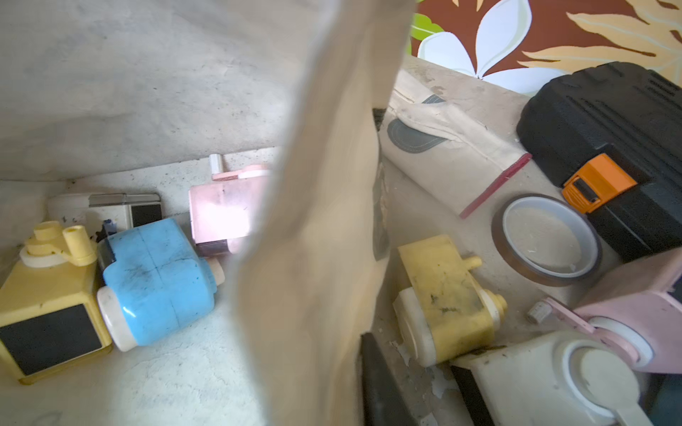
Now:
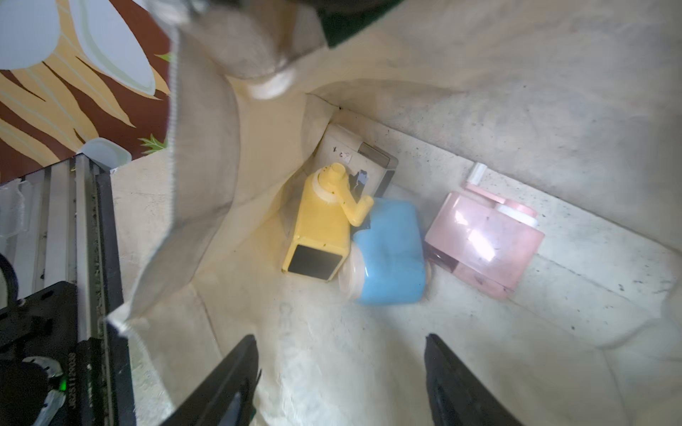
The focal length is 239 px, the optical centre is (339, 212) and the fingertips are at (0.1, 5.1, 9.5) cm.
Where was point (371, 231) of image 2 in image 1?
[118, 262]
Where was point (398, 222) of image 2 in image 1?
[153, 240]
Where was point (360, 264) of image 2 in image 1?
[110, 299]
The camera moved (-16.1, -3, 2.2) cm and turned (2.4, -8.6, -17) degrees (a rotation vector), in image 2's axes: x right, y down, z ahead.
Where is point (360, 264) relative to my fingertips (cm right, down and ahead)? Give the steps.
Match in image 1: (110, 299)
Lens distortion: small
Without the rotation = (110, 299) rotated by (-2.4, 8.6, 17) degrees = (154, 241)
Parallax in x = 154 − 360 = -206 px
Pixels from centre = 154 − 339 = -185 px
Depth = (focal length × move right − pixels from centre × move ahead) ÷ parallax = (239 × (-16.1) − (-185) × 2.2) ÷ (-206) = (-3847.9 − (-407)) ÷ (-206) = -3440.9 ÷ (-206) = 16.7 cm
Right of the camera ≈ 1.5 cm
Down from the camera ≈ 3.4 cm
Offset = (right, down, depth) − fingertips = (1.5, 3.4, 16.7) − (0.1, 5.1, 9.5) = (1.4, -1.7, 7.2) cm
Between the fingers? no
